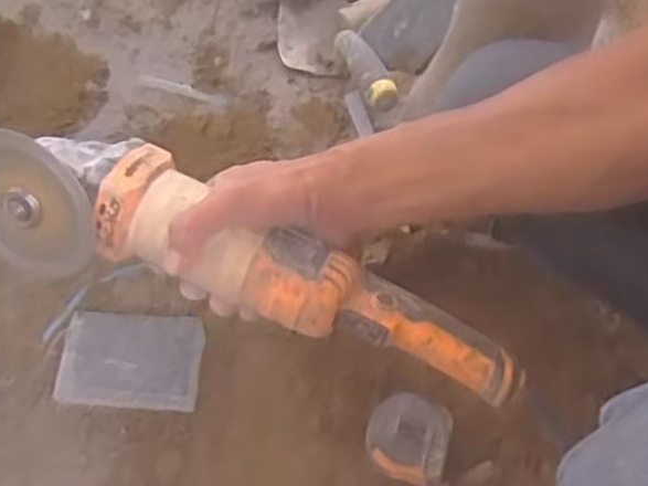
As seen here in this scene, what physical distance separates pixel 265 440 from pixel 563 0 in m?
0.434

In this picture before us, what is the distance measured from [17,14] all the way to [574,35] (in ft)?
2.077

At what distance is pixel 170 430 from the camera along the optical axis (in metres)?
0.687

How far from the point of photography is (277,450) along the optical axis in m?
0.685

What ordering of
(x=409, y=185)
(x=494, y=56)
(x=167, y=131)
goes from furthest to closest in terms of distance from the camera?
(x=167, y=131) > (x=494, y=56) > (x=409, y=185)

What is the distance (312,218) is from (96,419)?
31.6cm

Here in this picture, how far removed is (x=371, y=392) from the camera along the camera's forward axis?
0.705 meters

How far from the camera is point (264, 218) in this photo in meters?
0.509

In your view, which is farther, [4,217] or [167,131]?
[167,131]

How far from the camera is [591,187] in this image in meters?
0.436

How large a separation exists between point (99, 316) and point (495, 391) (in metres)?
0.393

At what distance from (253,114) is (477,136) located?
39.9 cm

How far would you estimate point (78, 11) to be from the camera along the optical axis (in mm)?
904

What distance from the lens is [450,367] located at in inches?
20.23

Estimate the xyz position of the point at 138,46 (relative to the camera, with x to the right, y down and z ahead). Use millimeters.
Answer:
(-210, -222, 882)

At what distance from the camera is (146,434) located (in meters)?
0.685

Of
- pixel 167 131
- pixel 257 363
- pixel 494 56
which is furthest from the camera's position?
pixel 167 131

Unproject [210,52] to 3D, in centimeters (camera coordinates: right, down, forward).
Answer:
(-12.7, -21.3, 86.9)

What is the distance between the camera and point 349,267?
1.702ft

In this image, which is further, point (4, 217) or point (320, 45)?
point (320, 45)

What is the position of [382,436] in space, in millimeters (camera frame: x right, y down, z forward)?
(49, 163, 653)

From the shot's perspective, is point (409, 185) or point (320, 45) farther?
point (320, 45)

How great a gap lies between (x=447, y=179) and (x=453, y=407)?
0.295m
